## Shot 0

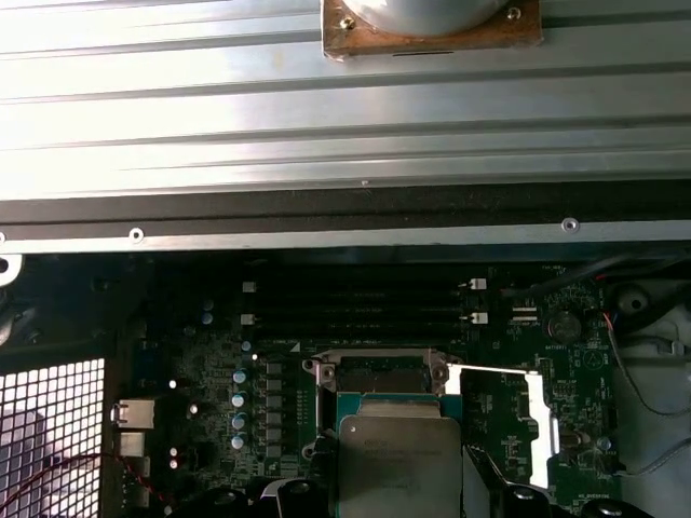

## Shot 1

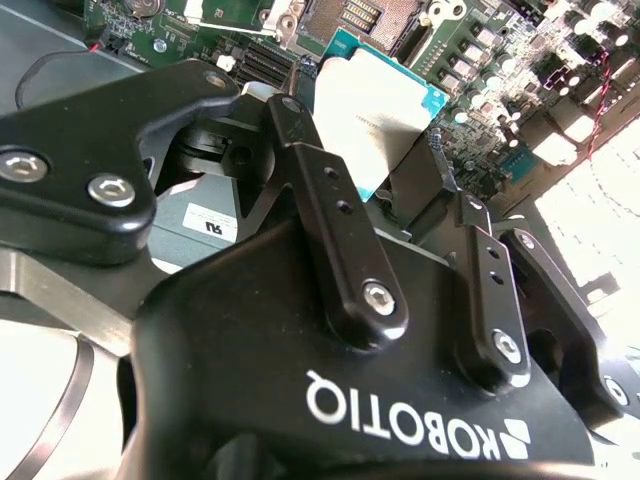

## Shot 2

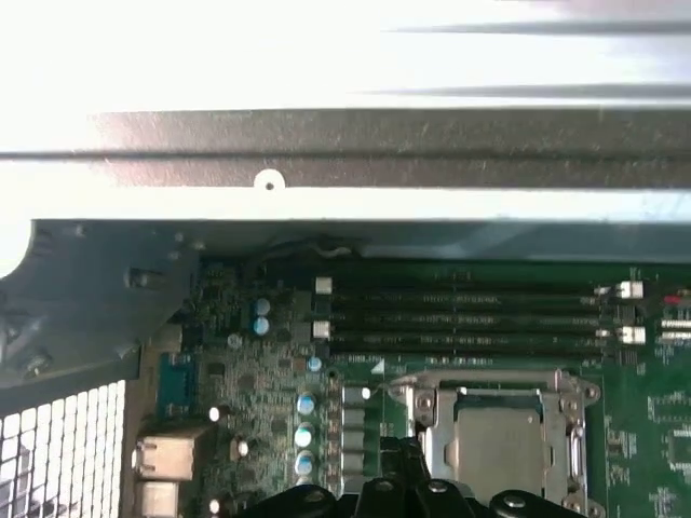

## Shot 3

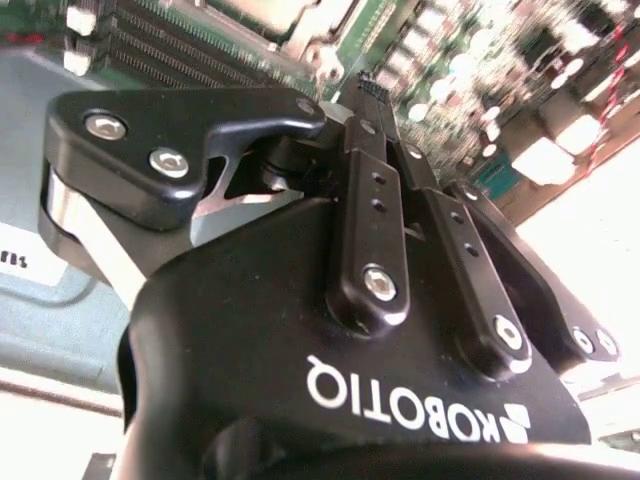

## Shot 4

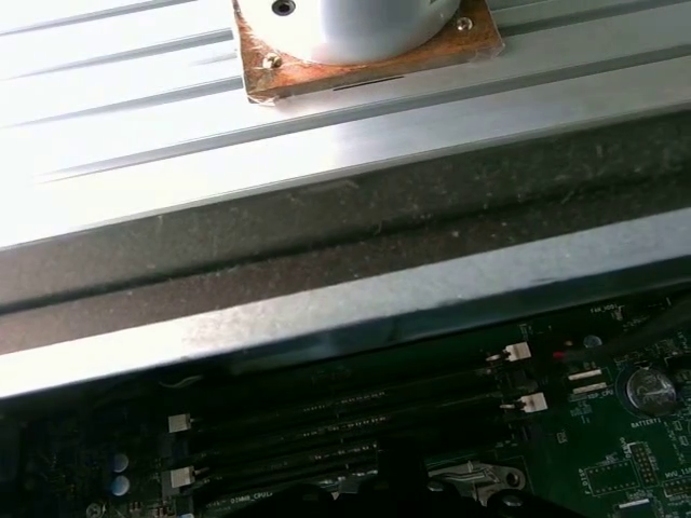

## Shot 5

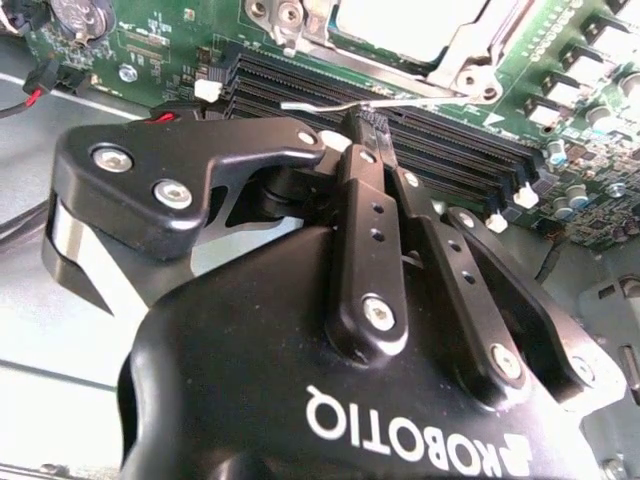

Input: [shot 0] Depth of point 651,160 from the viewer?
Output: 0.297 metres.
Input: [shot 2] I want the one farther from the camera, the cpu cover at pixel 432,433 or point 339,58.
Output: Point 339,58.
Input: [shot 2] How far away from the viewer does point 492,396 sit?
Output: 0.205 metres.
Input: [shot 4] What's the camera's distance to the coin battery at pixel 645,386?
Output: 0.180 metres.
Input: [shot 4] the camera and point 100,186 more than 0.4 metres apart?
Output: No.
